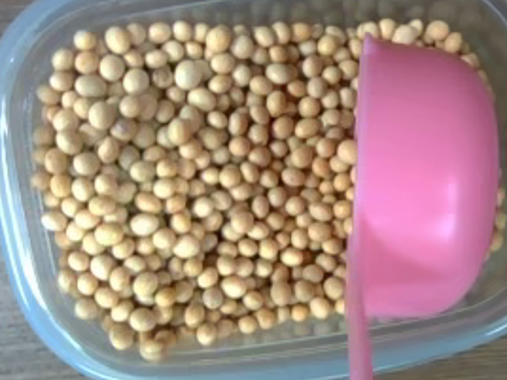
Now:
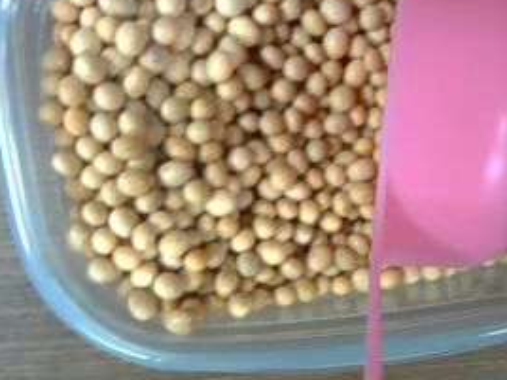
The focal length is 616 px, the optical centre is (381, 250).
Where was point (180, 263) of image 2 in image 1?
[152, 300]
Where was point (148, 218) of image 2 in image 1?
[123, 263]
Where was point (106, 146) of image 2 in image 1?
[85, 205]
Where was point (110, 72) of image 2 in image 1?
[87, 144]
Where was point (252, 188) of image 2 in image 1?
[216, 232]
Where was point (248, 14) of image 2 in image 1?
[205, 85]
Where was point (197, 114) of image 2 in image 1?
[162, 173]
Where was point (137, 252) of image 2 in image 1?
[114, 292]
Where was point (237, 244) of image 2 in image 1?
[202, 281]
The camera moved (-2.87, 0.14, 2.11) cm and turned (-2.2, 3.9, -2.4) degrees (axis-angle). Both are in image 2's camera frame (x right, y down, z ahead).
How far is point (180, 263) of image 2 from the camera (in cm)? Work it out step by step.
Match in image 1: (152, 300)
Lens distortion: small
Corrected for the turn = (152, 300) rotated by (2.2, -3.9, 2.4) degrees = (102, 267)
Parallax in x = 102 - 180 = -78 px
Pixels from centre = 102 - 381 = -279 px
Depth = (focal length × move right - pixels from centre × move ahead) / parallax = (616 × (-2.87) - (-279) × 2.11) / (-78) = (-1767.92 - (-588.69)) / (-78) = -1179.23 / (-78) = 15.1 cm
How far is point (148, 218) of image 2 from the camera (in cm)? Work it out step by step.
Match in image 1: (123, 263)
Lens distortion: small
Corrected for the turn = (123, 263) rotated by (2.2, -3.9, 2.4) degrees = (72, 227)
Parallax in x = 72 - 148 = -76 px
Pixels from centre = 72 - 381 = -309 px
Depth = (focal length × move right - pixels from centre × move ahead) / parallax = (616 × (-2.87) - (-309) × 2.11) / (-76) = (-1767.92 - (-651.99)) / (-76) = -1115.93 / (-76) = 14.7 cm
